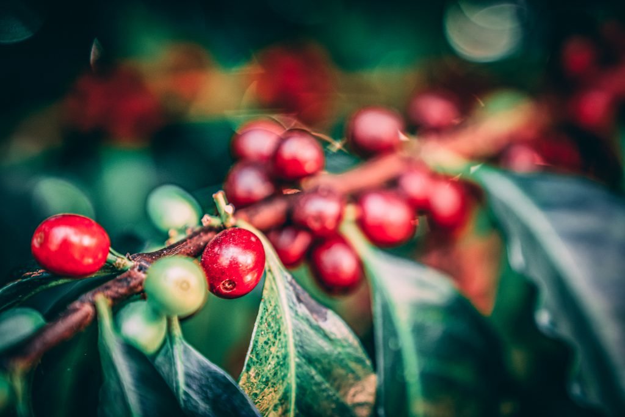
[INFO] point-to-point distance the coffee cherry located at column 70, row 245–the green coffee cherry located at column 176, row 286: 0.02 meters
[INFO] camera depth of the coffee cherry located at column 70, row 245: 0.09 meters
